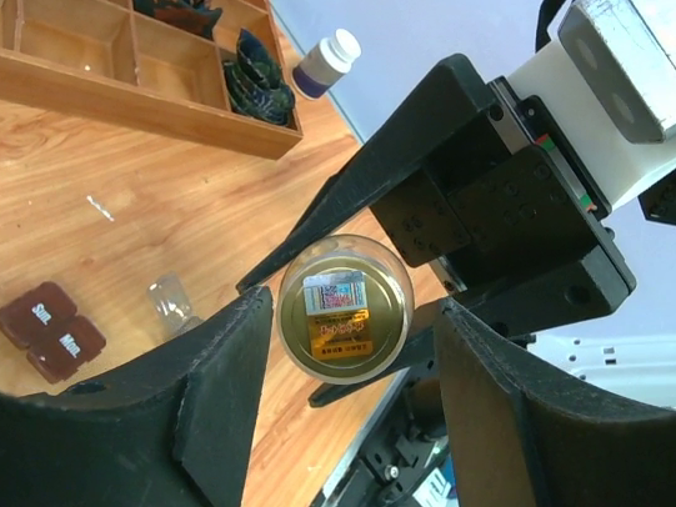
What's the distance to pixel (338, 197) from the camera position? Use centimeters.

18.3 cm

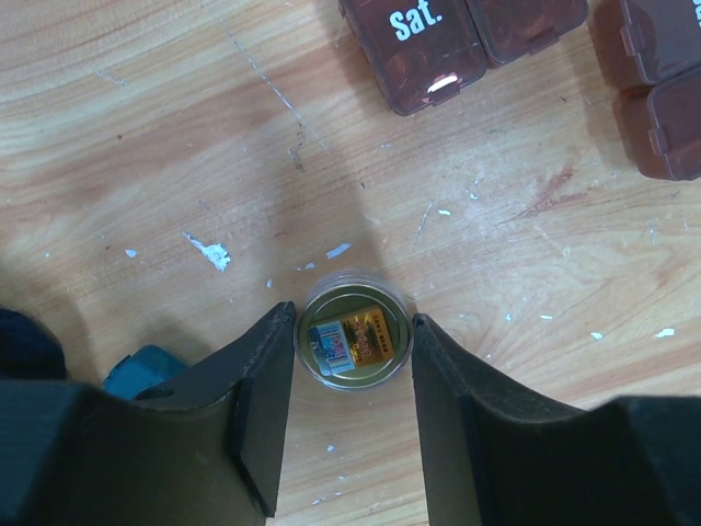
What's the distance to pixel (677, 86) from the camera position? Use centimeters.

11.4 cm

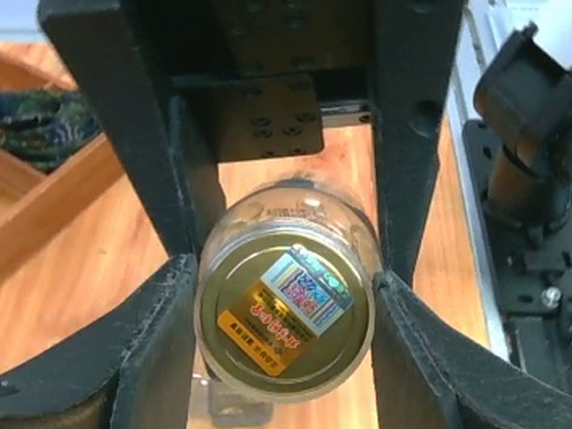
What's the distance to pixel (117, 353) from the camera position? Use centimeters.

9.0 cm

